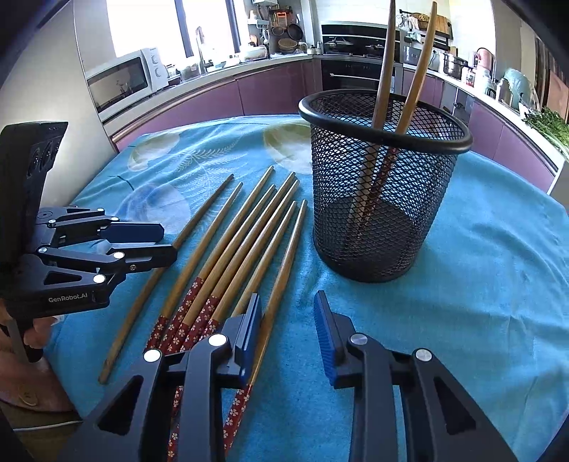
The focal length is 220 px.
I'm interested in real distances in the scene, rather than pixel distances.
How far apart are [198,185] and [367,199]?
19.4cm

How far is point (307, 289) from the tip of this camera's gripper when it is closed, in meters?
0.016

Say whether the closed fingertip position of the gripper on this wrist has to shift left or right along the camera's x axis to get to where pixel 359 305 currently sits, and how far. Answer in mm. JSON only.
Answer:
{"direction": "right", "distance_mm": 43}

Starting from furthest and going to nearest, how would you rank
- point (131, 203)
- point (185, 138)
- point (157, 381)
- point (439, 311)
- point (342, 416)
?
point (185, 138), point (131, 203), point (439, 311), point (342, 416), point (157, 381)

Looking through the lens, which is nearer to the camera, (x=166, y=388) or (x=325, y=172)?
(x=166, y=388)

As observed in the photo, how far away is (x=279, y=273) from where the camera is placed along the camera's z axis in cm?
14.0

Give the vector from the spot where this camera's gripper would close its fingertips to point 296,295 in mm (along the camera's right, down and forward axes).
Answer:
(6, -6, 2)

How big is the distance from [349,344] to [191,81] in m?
0.959

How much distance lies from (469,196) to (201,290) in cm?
26.6

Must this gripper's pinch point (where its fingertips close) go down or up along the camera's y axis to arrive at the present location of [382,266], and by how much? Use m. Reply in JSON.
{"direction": "up", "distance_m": 0.025}

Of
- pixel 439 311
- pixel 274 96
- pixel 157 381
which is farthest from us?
pixel 274 96

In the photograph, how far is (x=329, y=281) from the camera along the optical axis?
0.441 feet

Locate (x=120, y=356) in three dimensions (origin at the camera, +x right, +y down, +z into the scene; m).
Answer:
(-0.118, 0.079, 0.107)

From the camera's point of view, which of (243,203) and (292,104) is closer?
(243,203)

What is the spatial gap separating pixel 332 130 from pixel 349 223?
0.163 ft

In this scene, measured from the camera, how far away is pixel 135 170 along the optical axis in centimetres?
28.7

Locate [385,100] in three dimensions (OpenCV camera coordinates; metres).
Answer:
(0.060, -0.087, 0.099)

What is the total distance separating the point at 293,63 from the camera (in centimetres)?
134.6

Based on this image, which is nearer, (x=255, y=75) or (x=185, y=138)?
(x=185, y=138)

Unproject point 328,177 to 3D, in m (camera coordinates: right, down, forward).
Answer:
(0.020, -0.032, 0.098)

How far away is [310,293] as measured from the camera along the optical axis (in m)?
0.131

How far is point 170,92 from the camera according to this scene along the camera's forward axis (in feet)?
1.842

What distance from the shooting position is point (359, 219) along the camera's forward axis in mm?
101

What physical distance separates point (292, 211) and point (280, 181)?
1.94 inches

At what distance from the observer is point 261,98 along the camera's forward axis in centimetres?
111.9

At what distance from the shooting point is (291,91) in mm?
1484

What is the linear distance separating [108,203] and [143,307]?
0.721 feet
